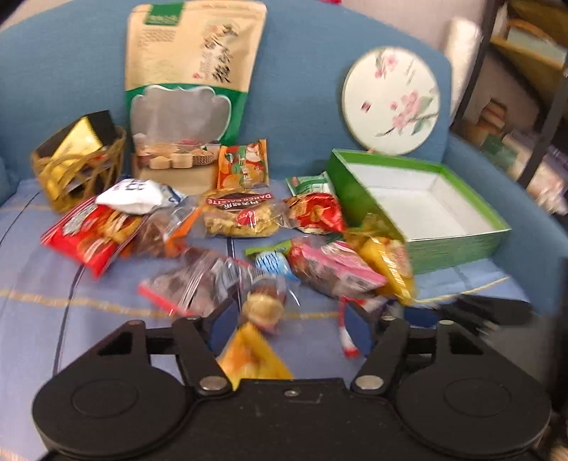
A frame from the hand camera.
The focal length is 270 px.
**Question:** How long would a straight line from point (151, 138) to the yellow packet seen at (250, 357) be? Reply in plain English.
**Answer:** Around 28.4 centimetres.

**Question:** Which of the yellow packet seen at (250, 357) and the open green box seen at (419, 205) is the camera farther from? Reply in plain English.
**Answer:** Looks like the open green box.

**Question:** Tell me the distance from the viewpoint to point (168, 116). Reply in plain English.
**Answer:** It's 27.5 centimetres away.

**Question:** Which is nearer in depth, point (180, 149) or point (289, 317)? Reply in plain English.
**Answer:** Point (289, 317) is in front.

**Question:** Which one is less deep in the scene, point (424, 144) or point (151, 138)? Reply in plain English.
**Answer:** Pretty sure it's point (151, 138).

